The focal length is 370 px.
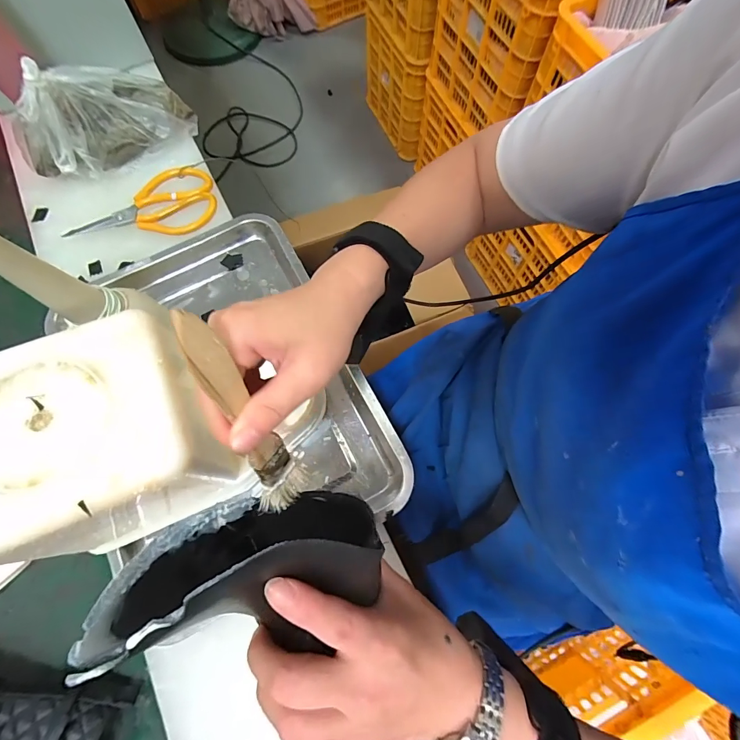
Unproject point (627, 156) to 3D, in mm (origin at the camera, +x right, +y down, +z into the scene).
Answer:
(137, -114, 197)

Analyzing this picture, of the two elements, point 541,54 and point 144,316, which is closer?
point 144,316

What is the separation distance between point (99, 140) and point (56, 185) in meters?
0.087

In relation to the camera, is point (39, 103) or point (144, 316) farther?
point (39, 103)

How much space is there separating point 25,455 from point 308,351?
0.637 feet

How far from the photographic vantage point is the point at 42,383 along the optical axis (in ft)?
0.797

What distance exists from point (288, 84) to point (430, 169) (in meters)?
1.800

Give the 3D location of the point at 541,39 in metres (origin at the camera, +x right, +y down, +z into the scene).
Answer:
(0.362, -0.698, 0.768)

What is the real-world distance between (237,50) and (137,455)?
2.238 meters

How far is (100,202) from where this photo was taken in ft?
1.652

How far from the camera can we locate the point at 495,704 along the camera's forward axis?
21.1cm

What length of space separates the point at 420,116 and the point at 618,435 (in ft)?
5.074

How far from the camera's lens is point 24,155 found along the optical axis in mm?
487

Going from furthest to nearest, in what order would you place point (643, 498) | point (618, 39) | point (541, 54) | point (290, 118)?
1. point (290, 118)
2. point (541, 54)
3. point (618, 39)
4. point (643, 498)

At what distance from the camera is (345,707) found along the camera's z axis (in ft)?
0.620

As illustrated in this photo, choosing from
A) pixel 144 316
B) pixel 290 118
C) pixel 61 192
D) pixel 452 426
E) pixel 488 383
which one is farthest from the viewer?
pixel 290 118

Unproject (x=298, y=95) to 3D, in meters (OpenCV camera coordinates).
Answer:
(-0.321, -1.235, 1.643)

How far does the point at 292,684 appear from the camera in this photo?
186 millimetres

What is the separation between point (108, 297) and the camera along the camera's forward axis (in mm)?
367

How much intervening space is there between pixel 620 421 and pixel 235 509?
8.93 inches

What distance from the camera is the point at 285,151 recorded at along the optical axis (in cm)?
156.6

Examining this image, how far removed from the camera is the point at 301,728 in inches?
7.30

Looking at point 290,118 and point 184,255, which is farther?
point 290,118
